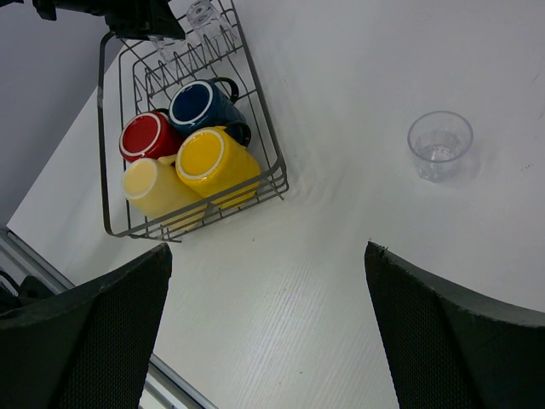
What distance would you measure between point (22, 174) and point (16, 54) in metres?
0.248

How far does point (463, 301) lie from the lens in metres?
0.083

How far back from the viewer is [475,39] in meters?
0.450

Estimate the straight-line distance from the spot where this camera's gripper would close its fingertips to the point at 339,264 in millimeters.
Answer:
284

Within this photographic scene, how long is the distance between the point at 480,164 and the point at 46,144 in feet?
2.789

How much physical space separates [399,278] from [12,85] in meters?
0.837

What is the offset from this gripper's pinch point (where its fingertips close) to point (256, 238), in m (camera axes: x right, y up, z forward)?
(-0.018, -0.026, 0.319)

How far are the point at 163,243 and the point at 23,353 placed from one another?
473 mm

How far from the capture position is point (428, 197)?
402 millimetres

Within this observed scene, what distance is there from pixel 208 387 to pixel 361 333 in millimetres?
207

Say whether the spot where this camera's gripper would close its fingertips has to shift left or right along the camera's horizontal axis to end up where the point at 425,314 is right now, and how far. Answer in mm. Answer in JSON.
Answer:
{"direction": "right", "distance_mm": 45}

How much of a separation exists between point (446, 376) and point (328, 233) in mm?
354

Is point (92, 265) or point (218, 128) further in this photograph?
point (92, 265)

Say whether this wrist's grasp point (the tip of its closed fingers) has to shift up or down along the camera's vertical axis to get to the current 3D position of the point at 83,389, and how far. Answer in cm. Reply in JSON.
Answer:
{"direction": "down", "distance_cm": 2.4}

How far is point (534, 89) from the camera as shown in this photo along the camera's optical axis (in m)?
0.400

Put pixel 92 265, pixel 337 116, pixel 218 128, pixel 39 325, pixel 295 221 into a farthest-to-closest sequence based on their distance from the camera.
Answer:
pixel 92 265, pixel 337 116, pixel 295 221, pixel 218 128, pixel 39 325

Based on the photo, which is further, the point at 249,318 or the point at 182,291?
the point at 182,291

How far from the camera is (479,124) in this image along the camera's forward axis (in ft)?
1.343

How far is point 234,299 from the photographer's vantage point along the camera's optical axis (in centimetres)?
44.9

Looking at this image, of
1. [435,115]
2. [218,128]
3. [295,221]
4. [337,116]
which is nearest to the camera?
[435,115]

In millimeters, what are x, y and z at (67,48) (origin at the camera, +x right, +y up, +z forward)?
(-447, 345, 723)

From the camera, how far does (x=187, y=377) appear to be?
43.5 centimetres

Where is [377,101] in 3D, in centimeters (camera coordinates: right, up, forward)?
(15.2, 14.7, 47.2)

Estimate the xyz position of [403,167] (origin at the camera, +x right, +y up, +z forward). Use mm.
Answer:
(170, 48, 426)

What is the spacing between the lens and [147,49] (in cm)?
71.6

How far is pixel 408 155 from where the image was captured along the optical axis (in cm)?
42.9

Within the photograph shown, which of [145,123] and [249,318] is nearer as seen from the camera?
[249,318]
